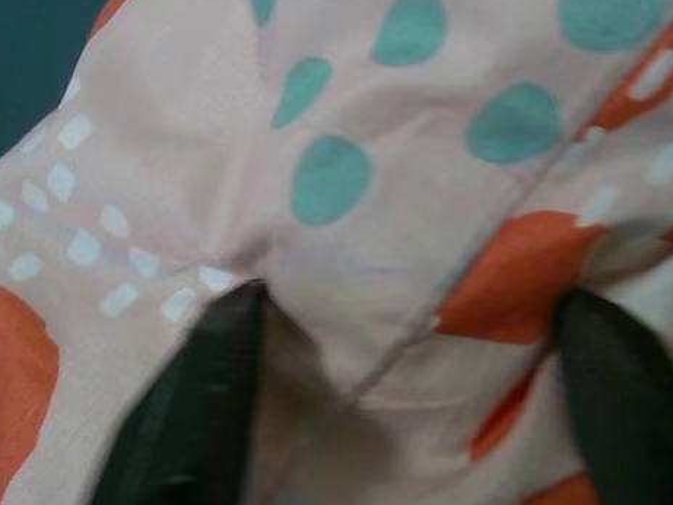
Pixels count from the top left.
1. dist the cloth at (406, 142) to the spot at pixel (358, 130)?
0.8cm
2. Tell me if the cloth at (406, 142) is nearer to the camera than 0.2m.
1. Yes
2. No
1
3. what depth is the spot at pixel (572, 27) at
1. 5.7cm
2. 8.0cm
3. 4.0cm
2
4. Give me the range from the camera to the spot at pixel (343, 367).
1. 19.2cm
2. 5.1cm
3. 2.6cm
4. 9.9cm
4
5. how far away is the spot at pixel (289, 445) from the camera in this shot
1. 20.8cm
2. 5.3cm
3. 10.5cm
3
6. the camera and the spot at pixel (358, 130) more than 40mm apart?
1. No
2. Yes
2
